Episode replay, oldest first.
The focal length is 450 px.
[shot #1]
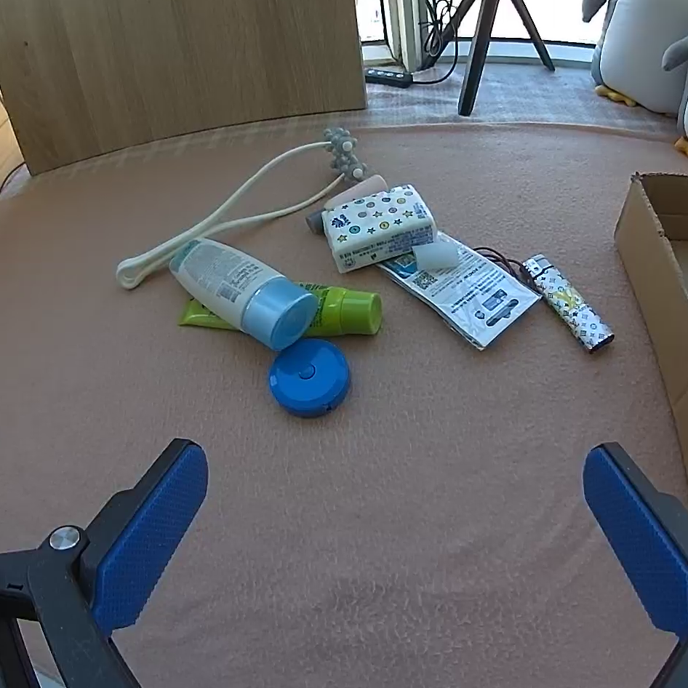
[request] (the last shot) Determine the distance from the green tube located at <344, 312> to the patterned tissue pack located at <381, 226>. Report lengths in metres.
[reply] 0.071 m
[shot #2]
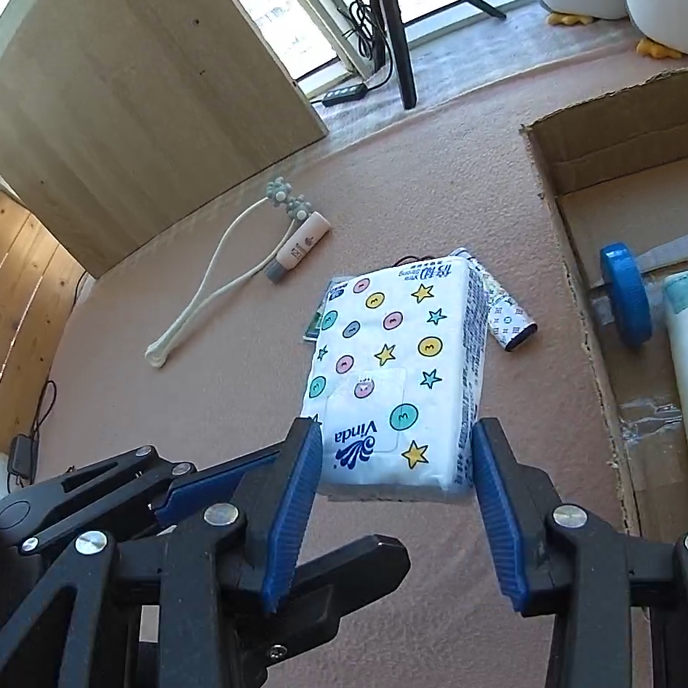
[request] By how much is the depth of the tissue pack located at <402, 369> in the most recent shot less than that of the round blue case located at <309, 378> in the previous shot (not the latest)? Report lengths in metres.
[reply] 0.142 m
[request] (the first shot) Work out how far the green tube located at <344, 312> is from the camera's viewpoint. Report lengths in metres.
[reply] 0.280 m
